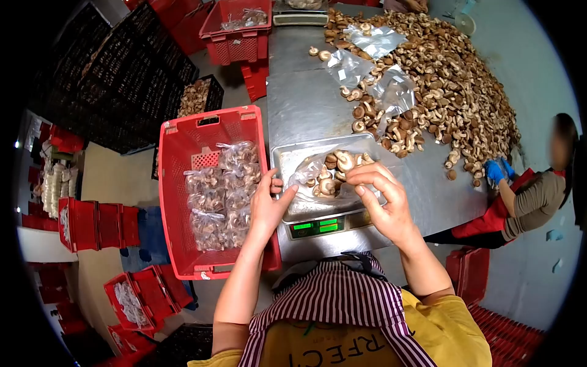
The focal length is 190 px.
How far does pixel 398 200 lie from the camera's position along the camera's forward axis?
243mm

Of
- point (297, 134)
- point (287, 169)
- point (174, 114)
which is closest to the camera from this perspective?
point (287, 169)

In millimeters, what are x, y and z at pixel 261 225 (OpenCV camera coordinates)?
(-77, 82, 354)

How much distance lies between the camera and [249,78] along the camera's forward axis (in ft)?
4.391

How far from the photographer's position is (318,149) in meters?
0.591

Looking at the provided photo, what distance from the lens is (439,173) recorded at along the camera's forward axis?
0.662 m

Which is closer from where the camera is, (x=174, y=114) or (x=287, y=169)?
(x=287, y=169)

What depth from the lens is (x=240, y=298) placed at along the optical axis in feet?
1.043

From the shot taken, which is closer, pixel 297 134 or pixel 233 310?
pixel 233 310

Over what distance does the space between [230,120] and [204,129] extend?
11.7 cm

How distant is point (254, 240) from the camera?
1.135 ft

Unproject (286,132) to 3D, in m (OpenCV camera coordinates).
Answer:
(-0.056, -0.203, 0.723)

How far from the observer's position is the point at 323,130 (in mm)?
713

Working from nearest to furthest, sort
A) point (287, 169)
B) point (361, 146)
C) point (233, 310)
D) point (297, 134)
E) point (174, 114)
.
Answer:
1. point (233, 310)
2. point (361, 146)
3. point (287, 169)
4. point (297, 134)
5. point (174, 114)

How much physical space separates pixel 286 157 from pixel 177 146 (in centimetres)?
50.7

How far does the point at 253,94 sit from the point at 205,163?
3.137 ft

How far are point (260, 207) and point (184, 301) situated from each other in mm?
1425

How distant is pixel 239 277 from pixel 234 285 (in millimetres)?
23

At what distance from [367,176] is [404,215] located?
8.1 centimetres

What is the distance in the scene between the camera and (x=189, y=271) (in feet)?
1.927

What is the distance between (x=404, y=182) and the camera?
2.192ft

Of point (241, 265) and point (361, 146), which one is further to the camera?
point (361, 146)

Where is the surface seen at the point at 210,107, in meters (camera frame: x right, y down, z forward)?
(-0.829, -0.696, 1.483)
